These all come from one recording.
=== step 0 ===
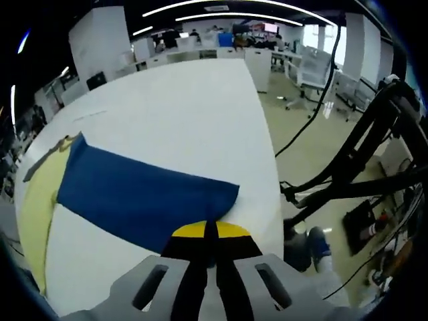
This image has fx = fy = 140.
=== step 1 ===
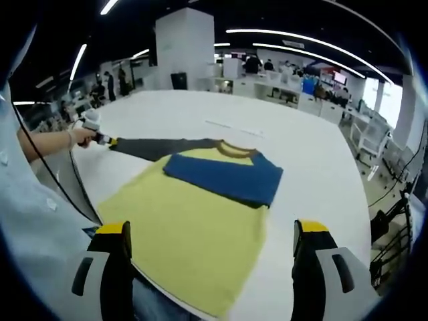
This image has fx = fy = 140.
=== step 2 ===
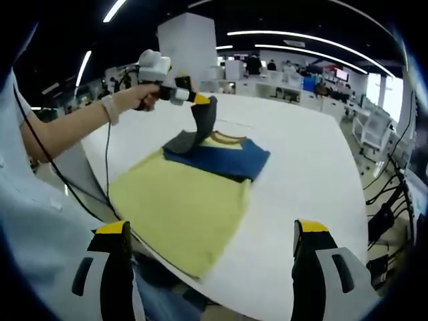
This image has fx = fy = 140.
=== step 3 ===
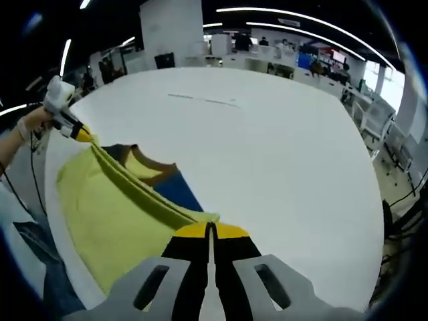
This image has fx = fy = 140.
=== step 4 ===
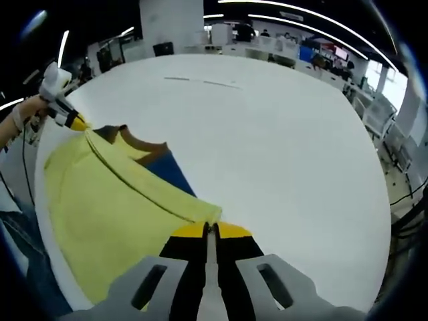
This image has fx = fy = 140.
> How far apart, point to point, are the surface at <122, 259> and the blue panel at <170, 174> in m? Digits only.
0.112
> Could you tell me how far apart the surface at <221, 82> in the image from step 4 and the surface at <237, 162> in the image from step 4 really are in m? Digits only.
0.305
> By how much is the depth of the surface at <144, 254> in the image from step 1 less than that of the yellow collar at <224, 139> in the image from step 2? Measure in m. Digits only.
0.306
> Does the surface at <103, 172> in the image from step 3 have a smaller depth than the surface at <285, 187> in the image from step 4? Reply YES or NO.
NO
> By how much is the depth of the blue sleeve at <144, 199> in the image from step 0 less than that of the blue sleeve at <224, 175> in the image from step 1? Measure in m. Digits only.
0.227
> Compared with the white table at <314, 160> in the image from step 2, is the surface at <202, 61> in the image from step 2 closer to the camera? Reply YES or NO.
NO
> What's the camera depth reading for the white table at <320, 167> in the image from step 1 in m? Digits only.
0.379
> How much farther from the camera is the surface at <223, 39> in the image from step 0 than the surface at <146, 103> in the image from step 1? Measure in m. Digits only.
0.487
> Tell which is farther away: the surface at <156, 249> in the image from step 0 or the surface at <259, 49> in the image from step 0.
surface at <259, 49> in the image from step 0
